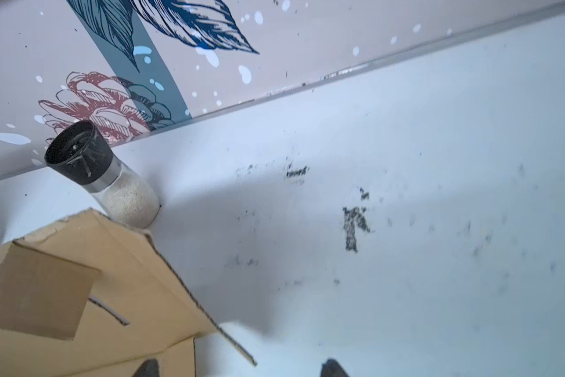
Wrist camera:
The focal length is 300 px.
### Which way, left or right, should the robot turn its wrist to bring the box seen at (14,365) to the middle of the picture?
Left

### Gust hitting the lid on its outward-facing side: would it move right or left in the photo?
Right

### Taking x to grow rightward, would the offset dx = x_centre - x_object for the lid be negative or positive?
Positive

